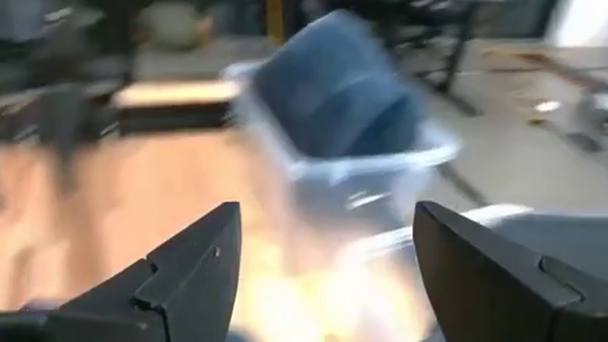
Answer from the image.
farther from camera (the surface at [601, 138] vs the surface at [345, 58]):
The surface at [601, 138].
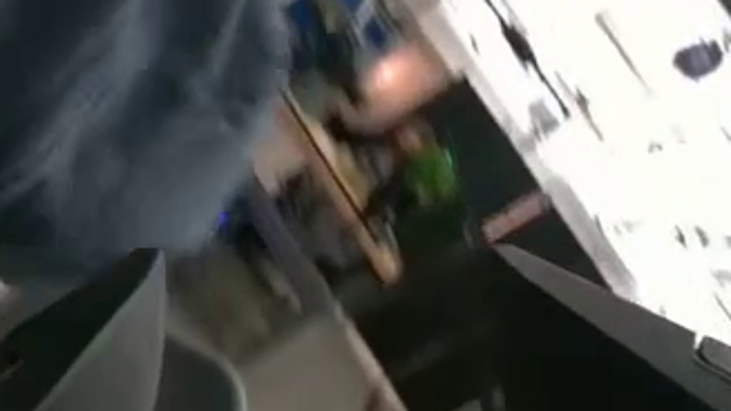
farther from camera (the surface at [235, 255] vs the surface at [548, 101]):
The surface at [548, 101].
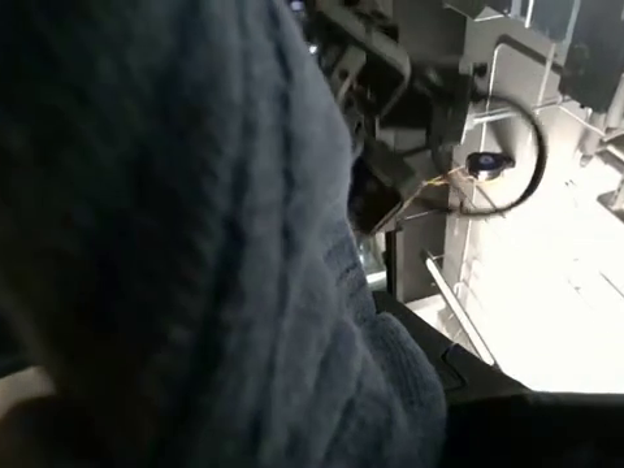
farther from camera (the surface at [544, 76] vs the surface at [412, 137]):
The surface at [544, 76].
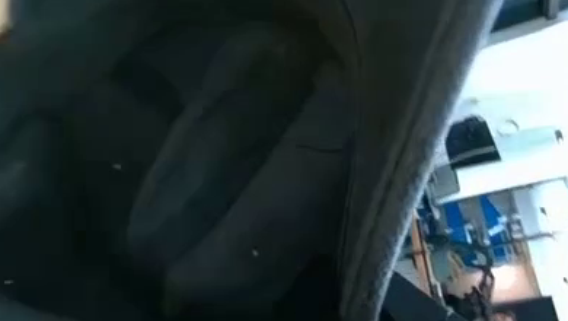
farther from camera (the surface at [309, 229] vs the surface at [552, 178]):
The surface at [552, 178].
